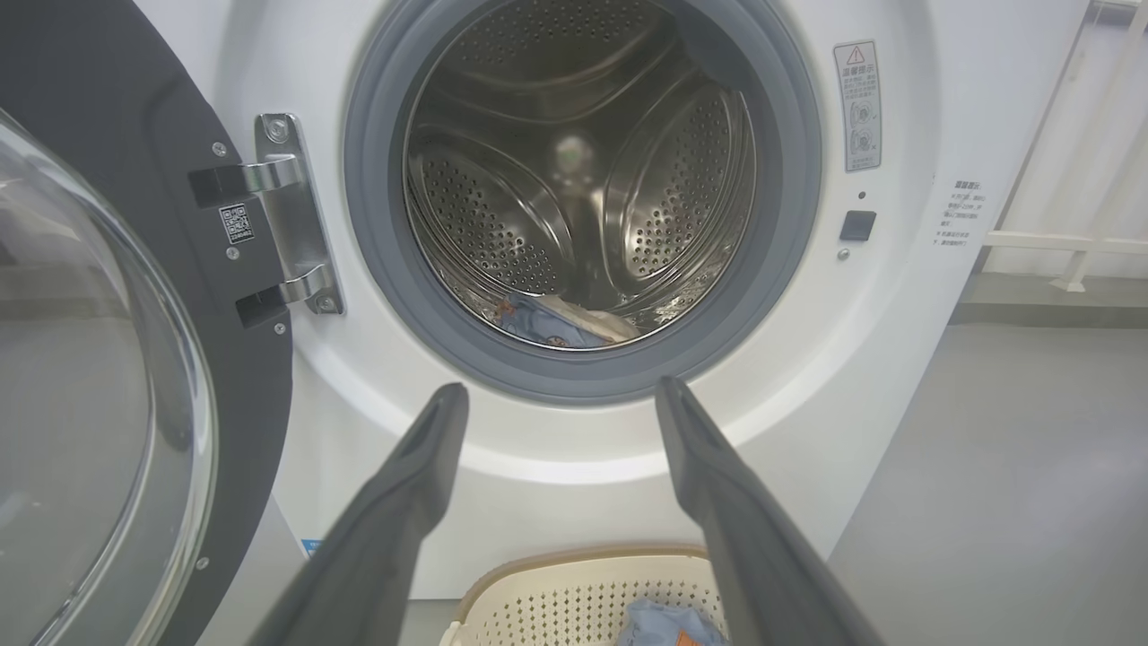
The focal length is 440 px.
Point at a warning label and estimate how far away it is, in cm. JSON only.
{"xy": [856, 106], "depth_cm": 28.3}
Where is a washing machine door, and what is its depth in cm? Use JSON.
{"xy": [178, 135], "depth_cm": 21.2}
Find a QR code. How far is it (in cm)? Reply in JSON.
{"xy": [236, 222], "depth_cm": 24.8}
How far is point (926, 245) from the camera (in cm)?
31.1
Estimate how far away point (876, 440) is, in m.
0.406
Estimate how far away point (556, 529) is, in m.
0.451
